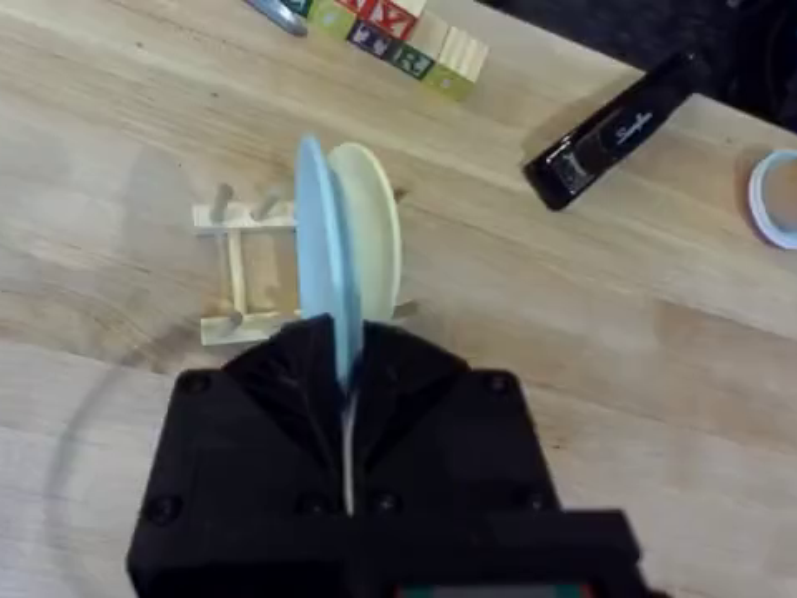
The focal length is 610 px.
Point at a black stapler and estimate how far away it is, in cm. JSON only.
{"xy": [618, 123], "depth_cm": 39.3}
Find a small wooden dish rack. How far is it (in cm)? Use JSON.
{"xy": [238, 284], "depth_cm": 36.5}
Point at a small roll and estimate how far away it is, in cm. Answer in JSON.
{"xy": [796, 190], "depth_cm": 46.0}
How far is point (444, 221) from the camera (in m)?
0.418
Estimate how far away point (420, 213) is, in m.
0.414
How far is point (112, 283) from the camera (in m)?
0.353
